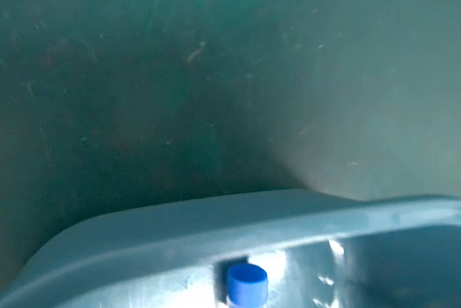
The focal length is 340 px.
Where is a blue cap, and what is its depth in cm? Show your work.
Location: (247, 280)
Opposite edges: (227, 286), (267, 286)
Size in pixels = 267 - 227 = 40 px
True size ≈ 1.5 cm
Depth = focal length * true size / size in pixels = 340 * 1.5 / 40 = 12.8 cm
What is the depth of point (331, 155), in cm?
14.3
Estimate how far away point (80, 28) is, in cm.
11.1
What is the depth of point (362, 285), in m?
0.143
